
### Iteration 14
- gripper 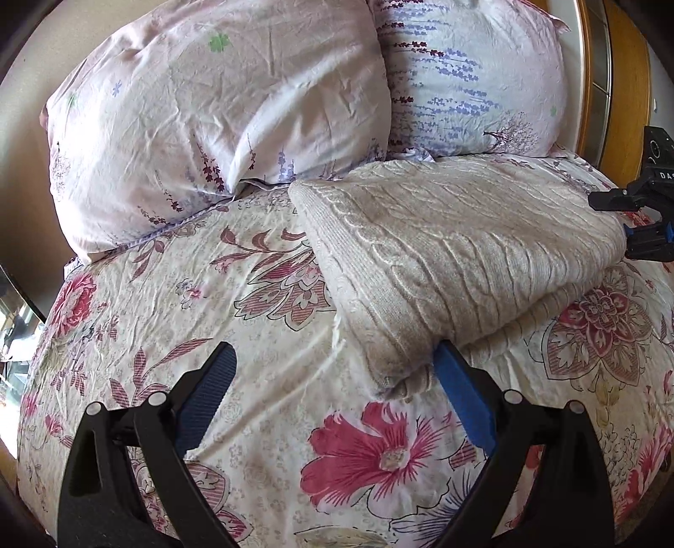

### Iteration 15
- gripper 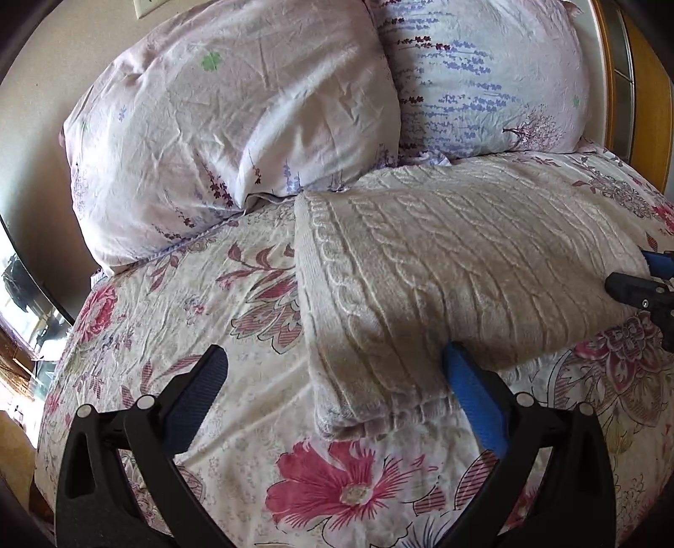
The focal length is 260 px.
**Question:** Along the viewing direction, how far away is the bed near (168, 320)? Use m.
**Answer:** It's roughly 0.215m from the lens.

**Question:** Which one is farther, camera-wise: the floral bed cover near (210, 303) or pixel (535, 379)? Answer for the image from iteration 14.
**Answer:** The floral bed cover near (210, 303) sits farther back.

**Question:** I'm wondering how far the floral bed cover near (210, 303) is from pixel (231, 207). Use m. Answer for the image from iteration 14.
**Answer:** About 0.147m apart.

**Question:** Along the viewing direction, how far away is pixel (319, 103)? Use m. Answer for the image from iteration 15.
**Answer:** That's 0.225m.

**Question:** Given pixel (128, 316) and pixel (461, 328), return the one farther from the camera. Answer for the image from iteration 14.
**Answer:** Pixel (128, 316) is further.

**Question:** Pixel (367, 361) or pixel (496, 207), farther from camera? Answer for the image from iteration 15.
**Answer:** The farther one is pixel (496, 207).

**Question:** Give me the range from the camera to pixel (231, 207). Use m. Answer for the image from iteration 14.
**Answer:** About 0.289m.

